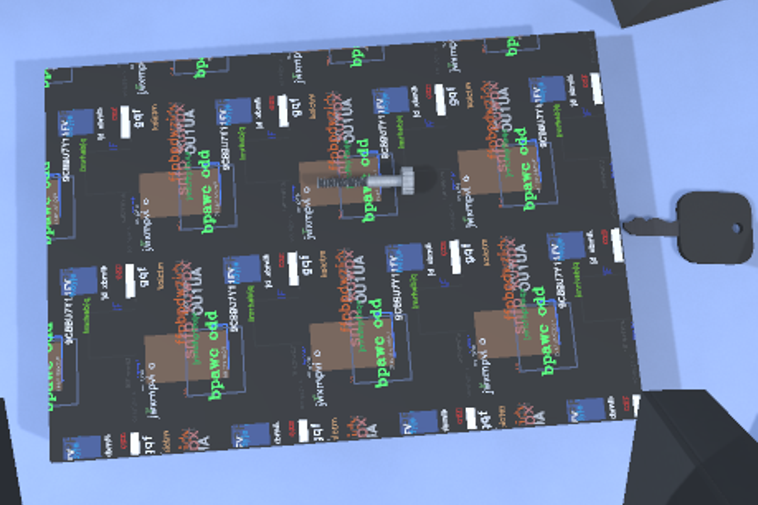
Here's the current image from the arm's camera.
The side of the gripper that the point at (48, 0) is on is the left.
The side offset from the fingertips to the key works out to 14.2 cm to the right.
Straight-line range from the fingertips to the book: 16.6 cm.
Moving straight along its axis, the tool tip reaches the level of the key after 18.0 cm.
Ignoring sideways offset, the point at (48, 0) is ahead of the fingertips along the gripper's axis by 22.9 cm.
